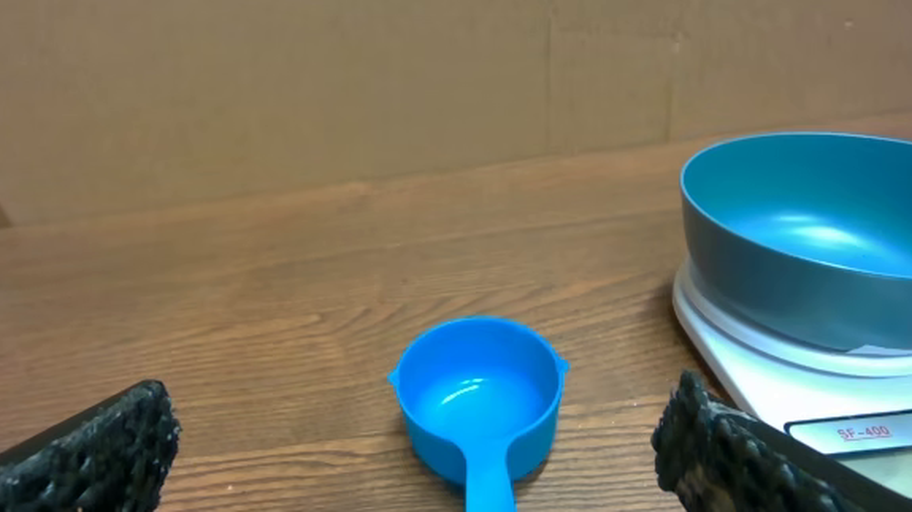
so is the small blue scoop at pixel 479,374 left of the tool tip or what
1: Yes
2: No
2

How far left/right must the TCP travel to sit in line with the scale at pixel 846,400?
1: 21.3 centimetres left
2: 21.3 centimetres right
2

How far does the arm still need to advance before the fingertips are even with the scale?
1: 12.3 centimetres
2: 7.1 centimetres
1

In the approach direction, what's the distance between the fingertips and the small blue scoop at pixel 479,374?
1: 7.3 centimetres
2: 17.0 centimetres
3: 11.1 centimetres
4: 26.0 centimetres
2

